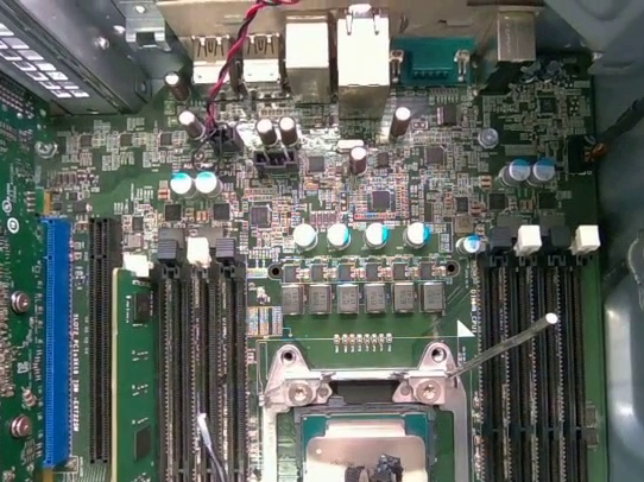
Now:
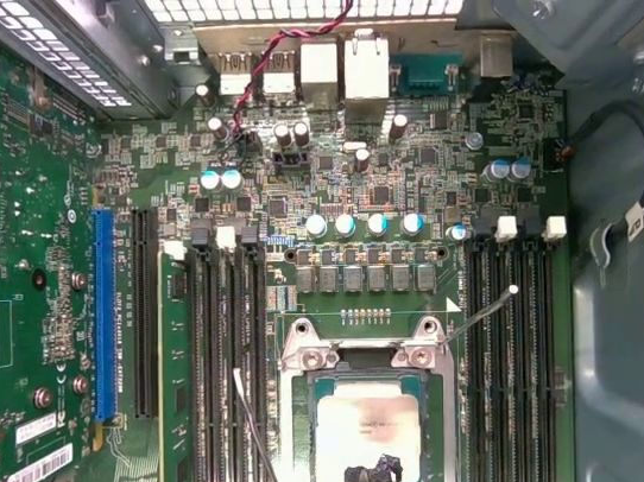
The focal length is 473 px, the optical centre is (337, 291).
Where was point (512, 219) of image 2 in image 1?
[536, 228]
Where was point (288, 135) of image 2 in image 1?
[272, 132]
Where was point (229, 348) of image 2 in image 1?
[203, 380]
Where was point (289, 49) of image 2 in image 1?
[273, 30]
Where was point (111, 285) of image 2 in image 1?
[66, 306]
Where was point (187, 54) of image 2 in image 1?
[152, 35]
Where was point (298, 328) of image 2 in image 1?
[284, 356]
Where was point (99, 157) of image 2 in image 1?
[55, 157]
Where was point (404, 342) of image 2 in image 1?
[408, 373]
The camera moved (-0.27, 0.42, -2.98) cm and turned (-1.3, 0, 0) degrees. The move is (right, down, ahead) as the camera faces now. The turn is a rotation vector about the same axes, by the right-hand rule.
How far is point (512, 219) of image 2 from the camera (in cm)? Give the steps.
In image 1: (536, 228)
Lens distortion: small
Without the rotation = (536, 228) rotated by (1.3, 0, 0) degrees = (537, 217)
Parallax in x = 537 - 512 = 25 px
Pixels from centre = 537 - 337 = 200 px
Depth = (focal length * move right - pixels from centre * move ahead) / parallax = (473 * (-0.27) - 200 * (-2.98)) / 25 = (-127.71 - (-596)) / 25 = 468.29 / 25 = 18.7 cm
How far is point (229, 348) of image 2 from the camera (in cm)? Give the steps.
In image 1: (203, 380)
Lens distortion: small
Without the rotation = (203, 380) rotated by (1.3, 0, 0) degrees = (204, 369)
Parallax in x = 204 - 229 = -25 px
Pixels from centre = 204 - 337 = -133 px
Depth = (focal length * move right - pixels from centre * move ahead) / parallax = (473 * (-0.27) - (-133) * (-2.98)) / (-25) = (-127.71 - 396.34) / (-25) = -524.05 / (-25) = 21.0 cm
